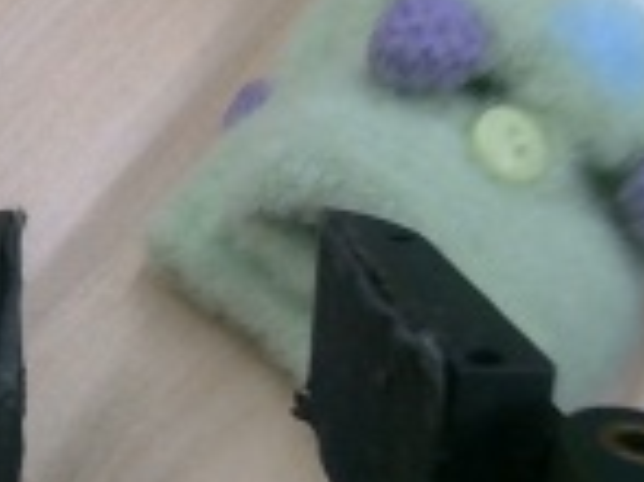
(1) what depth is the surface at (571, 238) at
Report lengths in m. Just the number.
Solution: 0.141
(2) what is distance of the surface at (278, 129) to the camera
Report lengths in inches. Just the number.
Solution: 5.7
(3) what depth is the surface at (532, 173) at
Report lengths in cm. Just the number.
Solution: 14.1
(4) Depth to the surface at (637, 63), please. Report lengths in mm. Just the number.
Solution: 147
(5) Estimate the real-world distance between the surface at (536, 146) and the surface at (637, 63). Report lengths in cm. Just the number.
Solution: 1.9
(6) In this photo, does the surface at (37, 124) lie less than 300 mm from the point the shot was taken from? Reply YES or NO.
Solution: YES
